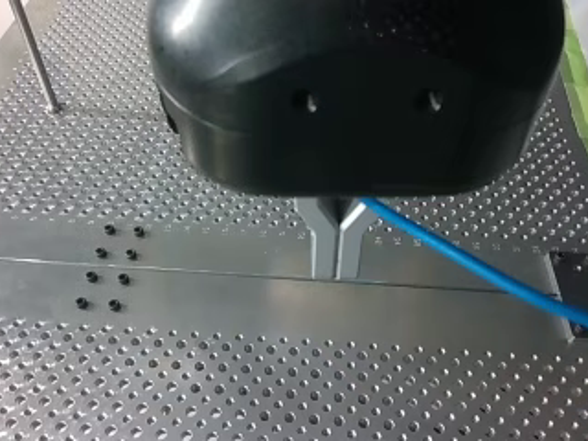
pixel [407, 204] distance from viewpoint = 610 mm
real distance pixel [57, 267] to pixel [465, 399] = 395 mm
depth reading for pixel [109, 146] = 665 mm
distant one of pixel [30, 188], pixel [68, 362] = pixel [30, 188]
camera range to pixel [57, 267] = 544 mm
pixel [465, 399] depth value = 460 mm
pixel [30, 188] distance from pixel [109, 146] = 101 mm
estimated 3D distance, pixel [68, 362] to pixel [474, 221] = 421 mm
